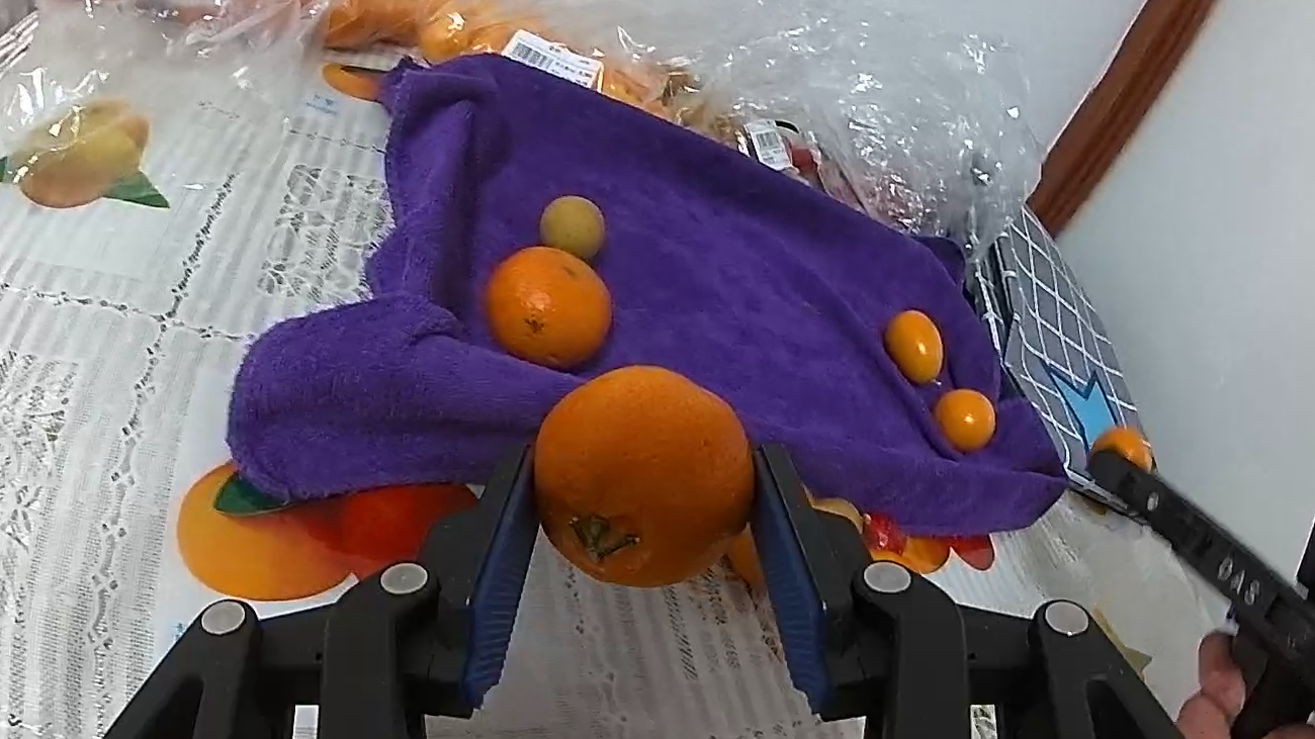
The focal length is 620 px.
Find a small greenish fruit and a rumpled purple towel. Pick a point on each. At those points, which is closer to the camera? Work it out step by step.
Small greenish fruit: pixel (572, 223), depth ≈ 24.2 cm
Rumpled purple towel: pixel (703, 259), depth ≈ 30.9 cm
Compare the depths: 24.2 < 30.9
Answer: small greenish fruit
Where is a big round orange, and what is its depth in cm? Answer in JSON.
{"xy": [642, 473], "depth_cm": 10.2}
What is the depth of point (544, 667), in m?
0.13
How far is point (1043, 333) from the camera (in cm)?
44.7
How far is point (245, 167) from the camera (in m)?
0.20
